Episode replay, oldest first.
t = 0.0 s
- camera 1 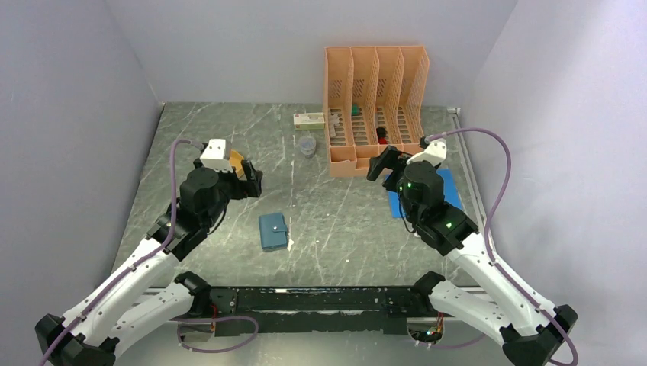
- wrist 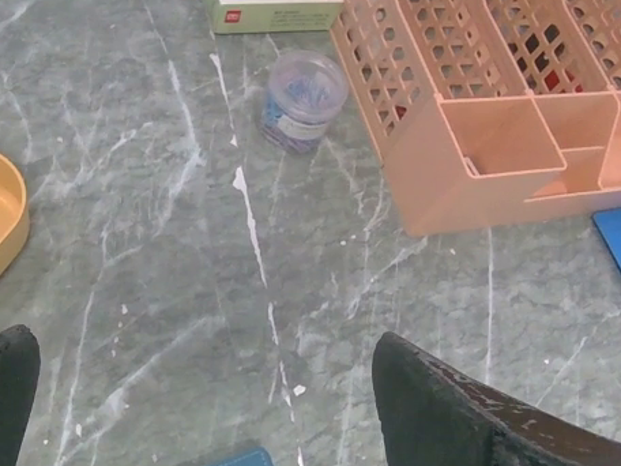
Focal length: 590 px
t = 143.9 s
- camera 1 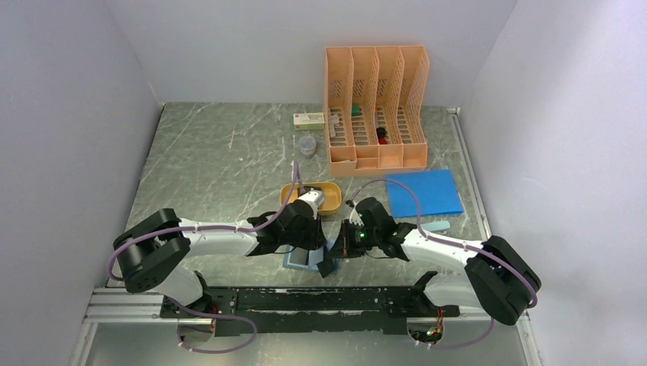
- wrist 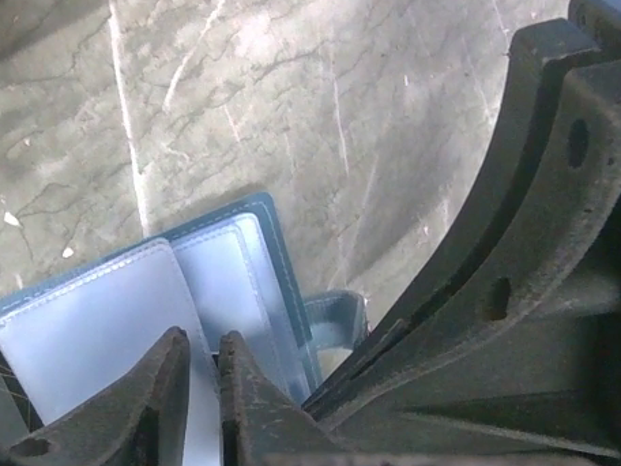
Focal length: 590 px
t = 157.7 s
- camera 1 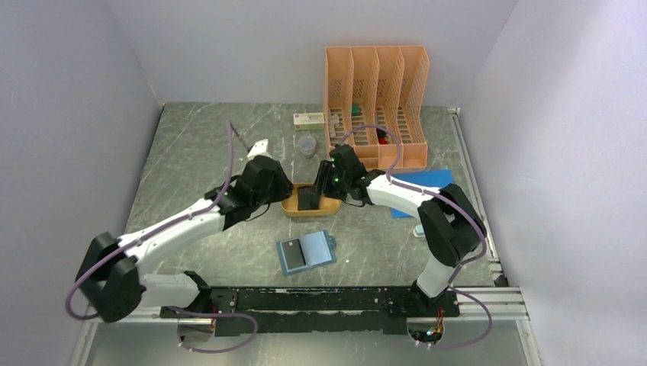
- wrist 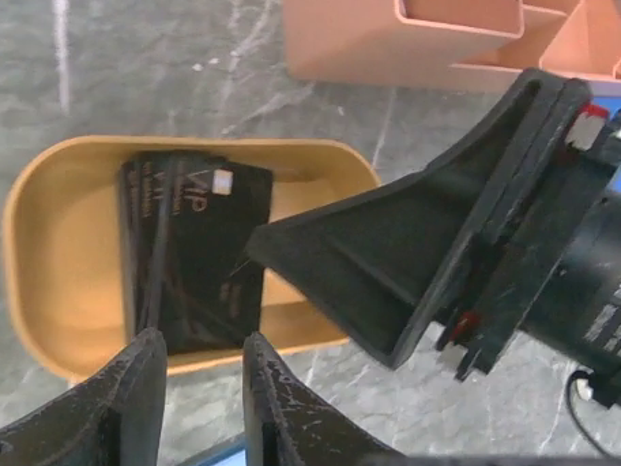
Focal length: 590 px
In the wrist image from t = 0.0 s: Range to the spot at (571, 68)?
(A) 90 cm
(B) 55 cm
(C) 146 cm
(B)
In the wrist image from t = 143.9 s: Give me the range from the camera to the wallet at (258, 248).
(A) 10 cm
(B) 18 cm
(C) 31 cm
(B)
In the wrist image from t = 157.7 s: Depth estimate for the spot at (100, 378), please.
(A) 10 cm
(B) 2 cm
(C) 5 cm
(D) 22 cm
(A)
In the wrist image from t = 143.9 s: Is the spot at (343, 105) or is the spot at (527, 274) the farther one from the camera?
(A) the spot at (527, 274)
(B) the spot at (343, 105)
(B)
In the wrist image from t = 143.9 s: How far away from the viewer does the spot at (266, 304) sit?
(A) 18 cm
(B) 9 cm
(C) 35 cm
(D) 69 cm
(A)
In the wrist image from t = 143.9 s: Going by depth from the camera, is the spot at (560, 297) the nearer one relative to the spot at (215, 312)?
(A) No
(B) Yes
(B)
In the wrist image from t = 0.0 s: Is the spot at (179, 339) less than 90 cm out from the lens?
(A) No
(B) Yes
(B)
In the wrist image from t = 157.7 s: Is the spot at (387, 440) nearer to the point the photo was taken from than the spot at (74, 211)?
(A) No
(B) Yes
(A)
